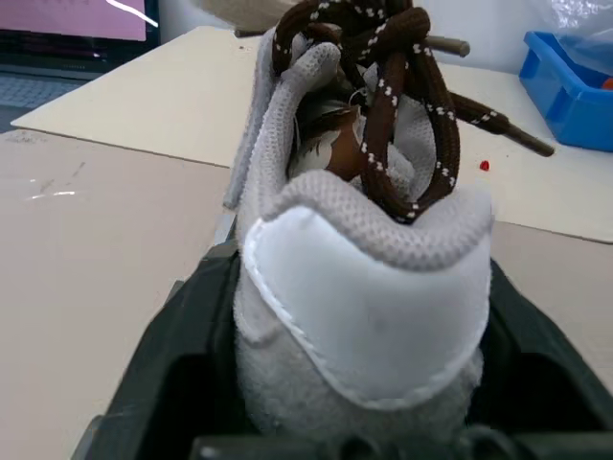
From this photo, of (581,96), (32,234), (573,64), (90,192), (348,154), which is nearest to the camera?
(348,154)

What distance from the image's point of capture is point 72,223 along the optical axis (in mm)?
234

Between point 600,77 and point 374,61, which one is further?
point 600,77

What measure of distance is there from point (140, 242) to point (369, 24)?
0.634ft

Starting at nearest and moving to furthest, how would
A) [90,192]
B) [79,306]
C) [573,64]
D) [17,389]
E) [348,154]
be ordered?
[348,154] < [17,389] < [79,306] < [90,192] < [573,64]

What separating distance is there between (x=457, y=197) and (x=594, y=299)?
8.66 inches

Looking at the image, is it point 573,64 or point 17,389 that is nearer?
point 17,389

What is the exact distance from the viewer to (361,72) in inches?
3.31

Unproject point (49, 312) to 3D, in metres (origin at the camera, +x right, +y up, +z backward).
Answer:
(-0.126, -0.040, -0.182)

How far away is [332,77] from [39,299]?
18.7 cm

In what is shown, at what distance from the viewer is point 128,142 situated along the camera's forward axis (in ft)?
1.04

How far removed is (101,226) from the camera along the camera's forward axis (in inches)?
9.22

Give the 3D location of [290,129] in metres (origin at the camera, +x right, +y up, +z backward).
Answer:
(-0.003, 0.021, -0.077)

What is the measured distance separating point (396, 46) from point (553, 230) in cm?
25.8

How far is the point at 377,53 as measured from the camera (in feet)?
0.25

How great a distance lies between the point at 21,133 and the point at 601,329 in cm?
44.0

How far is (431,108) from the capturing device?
7.5 cm

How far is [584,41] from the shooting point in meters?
0.45

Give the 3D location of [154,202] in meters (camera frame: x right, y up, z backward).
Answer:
(-0.104, 0.019, -0.259)

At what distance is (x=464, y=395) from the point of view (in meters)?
0.06

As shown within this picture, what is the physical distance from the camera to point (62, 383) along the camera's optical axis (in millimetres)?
157

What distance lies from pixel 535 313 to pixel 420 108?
1.81 inches

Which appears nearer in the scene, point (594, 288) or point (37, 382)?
point (37, 382)
